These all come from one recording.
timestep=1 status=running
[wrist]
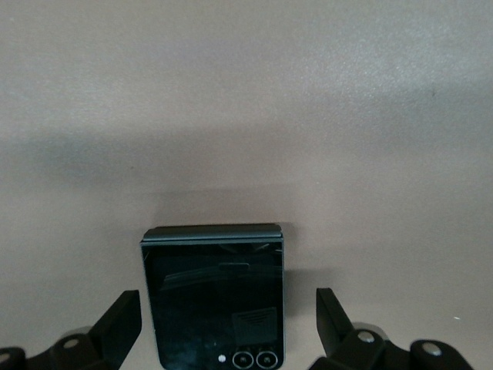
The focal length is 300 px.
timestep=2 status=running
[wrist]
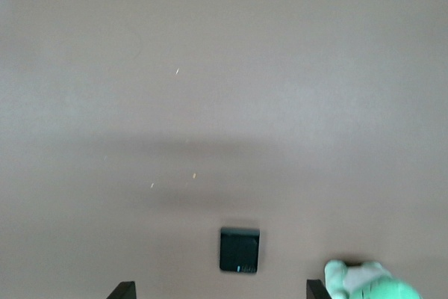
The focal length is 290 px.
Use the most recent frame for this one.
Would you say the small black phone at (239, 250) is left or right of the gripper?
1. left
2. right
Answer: 2
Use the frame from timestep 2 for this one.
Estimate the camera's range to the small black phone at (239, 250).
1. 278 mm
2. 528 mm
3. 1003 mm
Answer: 2
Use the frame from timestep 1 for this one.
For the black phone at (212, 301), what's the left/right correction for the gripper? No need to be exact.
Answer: Left 8 mm.
